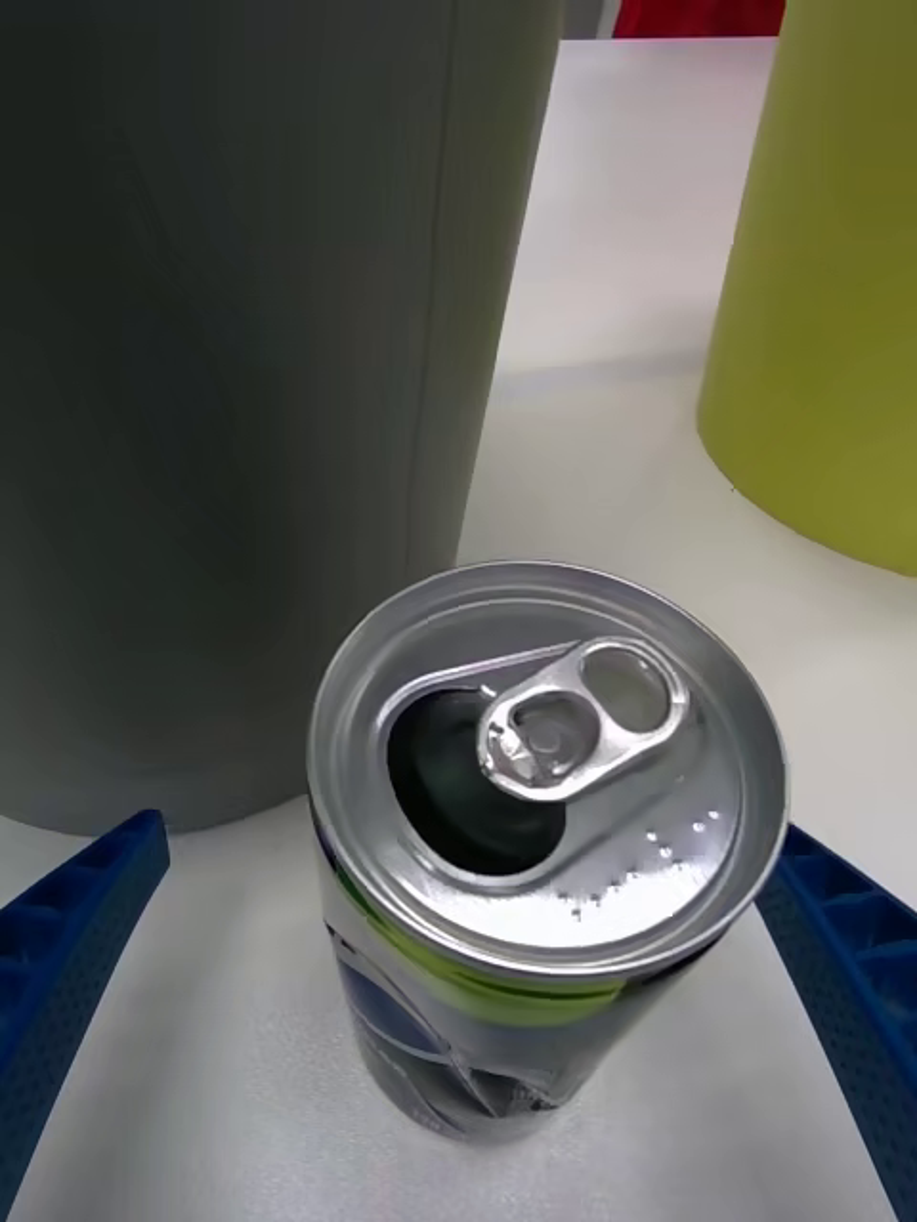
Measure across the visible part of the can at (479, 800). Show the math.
Actual span ~ 4.8 cm
Endpoints: (331, 663), (674, 979)
Span in pixels = sqrt((674 - 331)**2 + (979 - 663)**2) = 466 px
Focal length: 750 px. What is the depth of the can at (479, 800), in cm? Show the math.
Depth = focal length * actual span / span in pixels = 750 * 4.8 / 466 = 7.7 cm
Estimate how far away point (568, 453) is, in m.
0.29
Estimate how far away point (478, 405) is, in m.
0.15
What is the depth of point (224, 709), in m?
0.15
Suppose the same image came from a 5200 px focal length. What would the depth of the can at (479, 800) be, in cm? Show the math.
Depth = focal length * actual span / span in pixels = 5200 * 4.8 / 466 = 53.6 cm
